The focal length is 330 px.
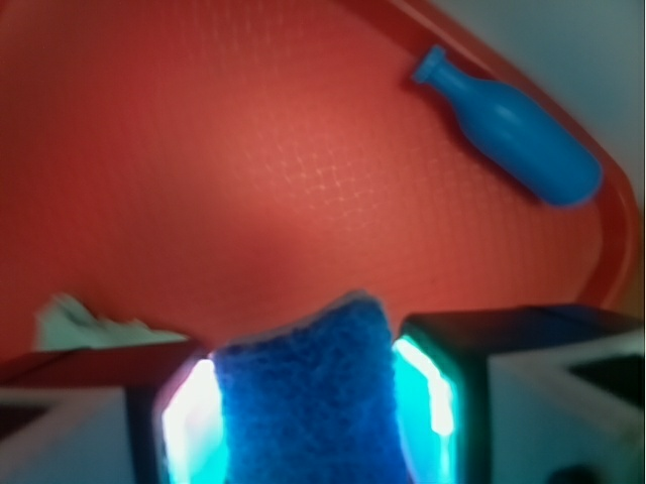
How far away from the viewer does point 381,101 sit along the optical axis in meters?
0.175

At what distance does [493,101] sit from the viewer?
155mm

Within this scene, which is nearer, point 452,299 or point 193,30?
point 193,30

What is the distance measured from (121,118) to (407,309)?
18.6cm

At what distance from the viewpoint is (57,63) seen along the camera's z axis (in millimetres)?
156

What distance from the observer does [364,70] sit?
0.171 metres

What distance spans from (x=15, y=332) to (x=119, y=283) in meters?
0.070

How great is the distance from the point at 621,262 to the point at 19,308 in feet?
1.136

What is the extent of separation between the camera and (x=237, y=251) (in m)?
0.180

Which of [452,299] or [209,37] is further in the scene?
[452,299]

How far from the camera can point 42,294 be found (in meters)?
0.173

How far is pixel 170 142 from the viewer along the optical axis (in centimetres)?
16.8

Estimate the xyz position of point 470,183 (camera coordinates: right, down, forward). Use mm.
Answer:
(93, -36, 187)

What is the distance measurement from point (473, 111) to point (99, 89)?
18.7 centimetres

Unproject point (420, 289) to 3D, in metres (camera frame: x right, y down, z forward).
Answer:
(0.066, 0.025, 0.194)

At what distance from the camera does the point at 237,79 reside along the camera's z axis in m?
0.166
